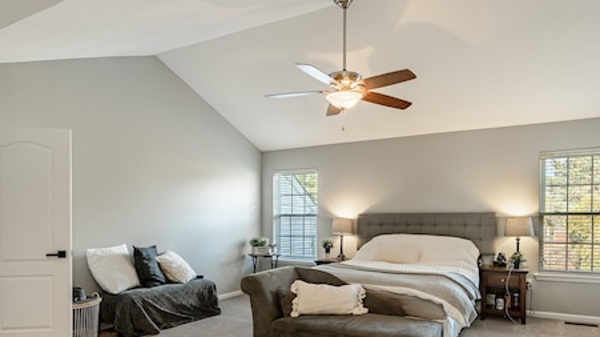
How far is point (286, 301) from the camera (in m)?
3.64
